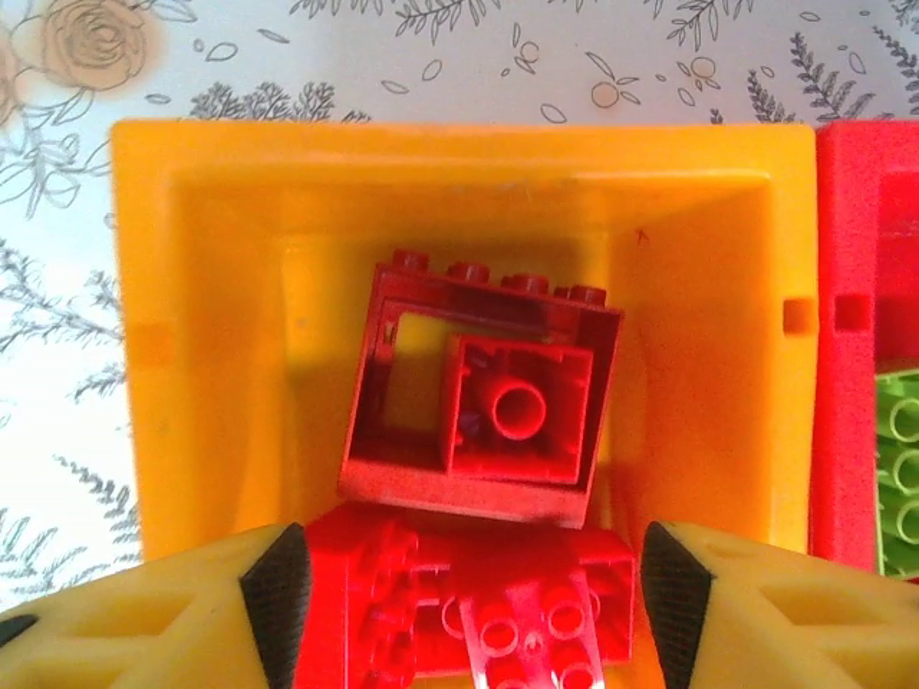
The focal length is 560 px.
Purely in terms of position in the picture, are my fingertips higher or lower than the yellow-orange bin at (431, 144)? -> Lower
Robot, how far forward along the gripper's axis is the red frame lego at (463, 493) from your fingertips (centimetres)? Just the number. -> 4.0
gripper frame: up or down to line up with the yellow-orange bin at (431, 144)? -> up
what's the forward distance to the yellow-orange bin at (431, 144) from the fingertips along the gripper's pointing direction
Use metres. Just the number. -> 0.027
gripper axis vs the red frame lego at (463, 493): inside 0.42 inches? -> No
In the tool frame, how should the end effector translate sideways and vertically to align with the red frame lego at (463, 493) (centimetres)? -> left 0.2; down 2.2
